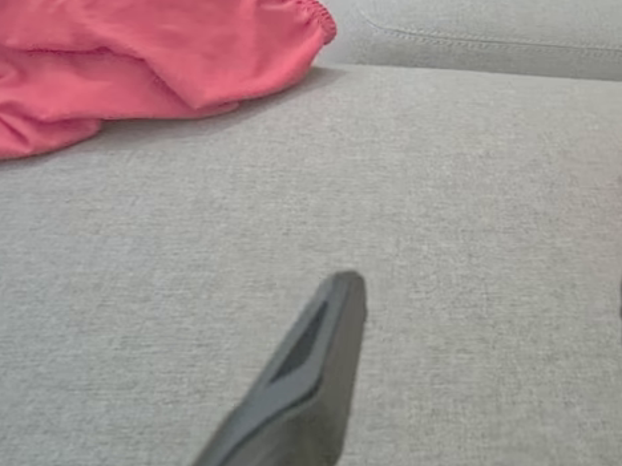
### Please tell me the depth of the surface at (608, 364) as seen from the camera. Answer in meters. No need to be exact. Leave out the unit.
0.21

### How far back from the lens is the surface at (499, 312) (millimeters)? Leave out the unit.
231

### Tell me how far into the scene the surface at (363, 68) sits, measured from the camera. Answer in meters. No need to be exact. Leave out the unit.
0.44

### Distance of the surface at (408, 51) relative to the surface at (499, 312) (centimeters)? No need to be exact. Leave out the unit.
40

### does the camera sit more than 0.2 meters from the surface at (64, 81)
yes

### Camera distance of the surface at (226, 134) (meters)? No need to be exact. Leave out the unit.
0.35

